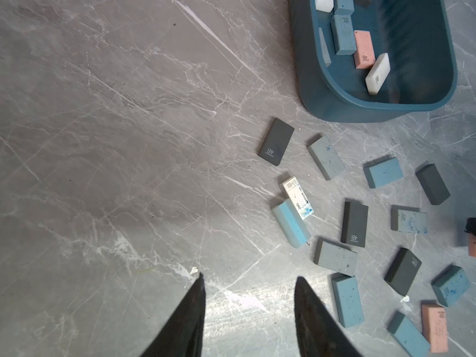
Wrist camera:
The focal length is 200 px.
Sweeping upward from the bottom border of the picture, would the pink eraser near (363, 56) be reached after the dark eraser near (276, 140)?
yes
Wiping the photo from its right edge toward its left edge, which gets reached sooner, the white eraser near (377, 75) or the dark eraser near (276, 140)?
the white eraser
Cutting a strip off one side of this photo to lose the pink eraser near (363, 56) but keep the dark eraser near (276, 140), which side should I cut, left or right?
right
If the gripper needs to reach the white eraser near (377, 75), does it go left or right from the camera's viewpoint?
right
